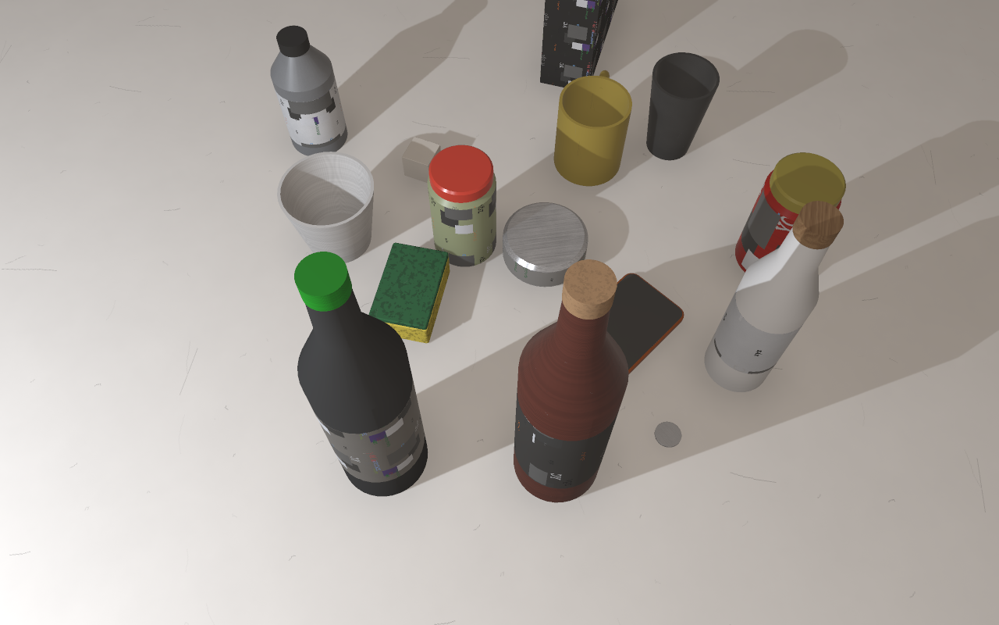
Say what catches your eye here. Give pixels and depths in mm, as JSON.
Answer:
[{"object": "bottle", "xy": [307, 94], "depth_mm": 802}, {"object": "jar", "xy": [787, 201], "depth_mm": 699}]

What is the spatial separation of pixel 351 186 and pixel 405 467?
0.306 m

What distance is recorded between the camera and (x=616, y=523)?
68.2 centimetres

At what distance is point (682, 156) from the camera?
0.884 meters

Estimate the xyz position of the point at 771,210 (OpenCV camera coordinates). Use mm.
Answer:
(245, -92, 718)

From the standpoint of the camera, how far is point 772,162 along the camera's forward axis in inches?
34.68

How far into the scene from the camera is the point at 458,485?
0.699m

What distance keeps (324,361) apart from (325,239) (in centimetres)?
27.6

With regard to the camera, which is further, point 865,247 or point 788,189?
point 865,247

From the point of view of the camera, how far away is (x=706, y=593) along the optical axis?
0.654m

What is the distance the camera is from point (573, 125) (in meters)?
0.794

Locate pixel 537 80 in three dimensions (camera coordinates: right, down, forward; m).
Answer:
(0.045, -0.275, 0.942)

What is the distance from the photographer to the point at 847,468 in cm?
70.7

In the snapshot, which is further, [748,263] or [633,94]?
[633,94]

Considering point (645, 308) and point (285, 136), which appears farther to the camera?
point (285, 136)

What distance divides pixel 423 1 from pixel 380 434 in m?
0.651

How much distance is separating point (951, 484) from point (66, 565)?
761mm

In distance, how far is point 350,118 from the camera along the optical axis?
0.912m
